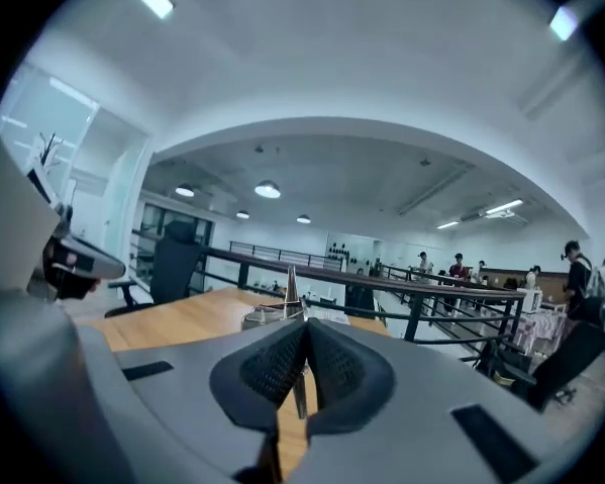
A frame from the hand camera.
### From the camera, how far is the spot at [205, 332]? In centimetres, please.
45 centimetres.

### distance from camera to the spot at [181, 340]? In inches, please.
15 inches.

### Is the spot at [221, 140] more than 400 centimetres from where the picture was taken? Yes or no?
No.

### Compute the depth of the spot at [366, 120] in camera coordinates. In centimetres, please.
102 centimetres.

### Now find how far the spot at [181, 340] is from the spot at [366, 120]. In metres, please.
1.73 metres.

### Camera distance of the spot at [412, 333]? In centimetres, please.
83 centimetres.

